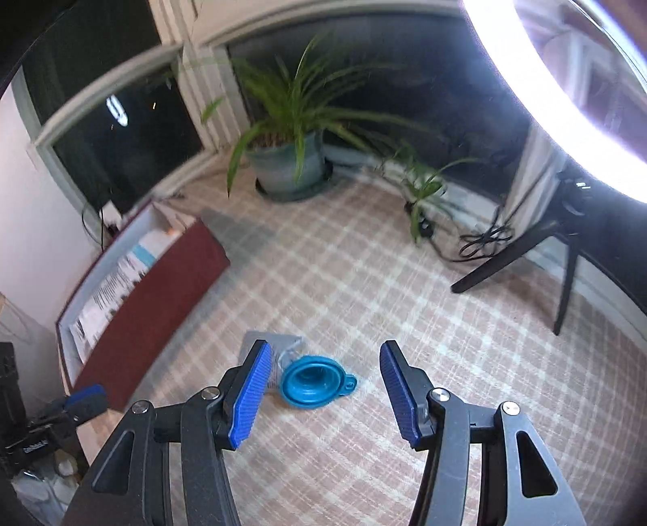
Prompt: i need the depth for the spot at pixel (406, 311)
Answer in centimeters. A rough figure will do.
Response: 28 centimeters or so.

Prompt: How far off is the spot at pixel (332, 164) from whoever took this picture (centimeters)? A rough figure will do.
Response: About 44 centimeters.

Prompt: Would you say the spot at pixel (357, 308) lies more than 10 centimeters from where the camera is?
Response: Yes.

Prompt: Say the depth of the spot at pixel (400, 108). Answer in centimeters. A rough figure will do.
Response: Approximately 31 centimeters.

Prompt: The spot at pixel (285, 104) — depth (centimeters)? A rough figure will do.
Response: The spot at pixel (285, 104) sits about 30 centimeters away.

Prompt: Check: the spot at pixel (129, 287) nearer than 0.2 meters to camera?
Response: No.

